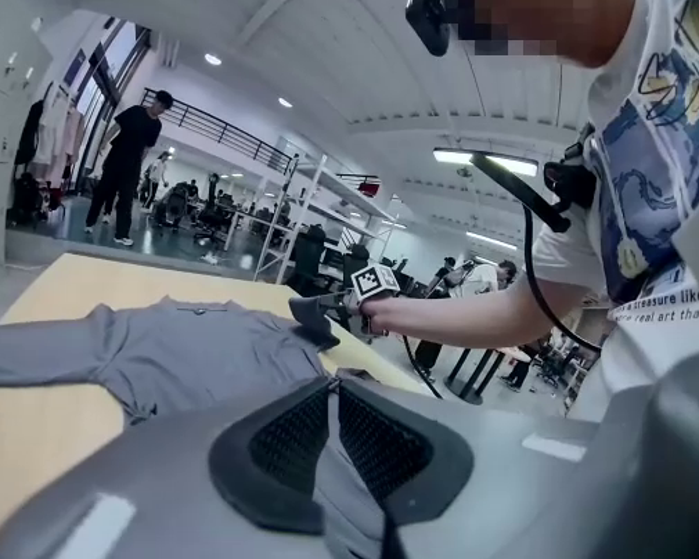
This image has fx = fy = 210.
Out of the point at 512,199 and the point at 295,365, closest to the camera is the point at 295,365.
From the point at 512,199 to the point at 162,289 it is 4380 mm.
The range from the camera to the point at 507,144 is 1837 mm.
